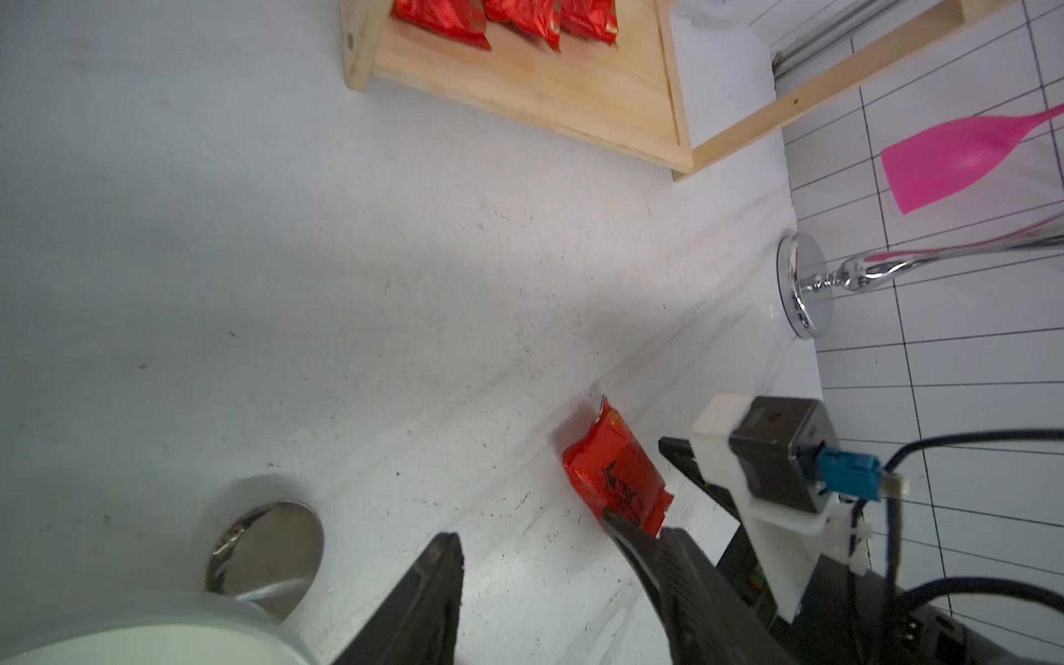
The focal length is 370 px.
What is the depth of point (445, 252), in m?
0.218
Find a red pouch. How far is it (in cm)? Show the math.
Position in the image: (615, 479)
Edges: (581, 498), (646, 455)
Apparent span = √((646 − 581)² + (498 − 455)²) = 78 px
Physical span ≈ 5.3 cm
Depth = focal length × physical span ÷ apparent span = 370 × 5.3 ÷ 78 = 25.1 cm
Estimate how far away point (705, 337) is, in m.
0.391
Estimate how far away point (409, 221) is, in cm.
20.7
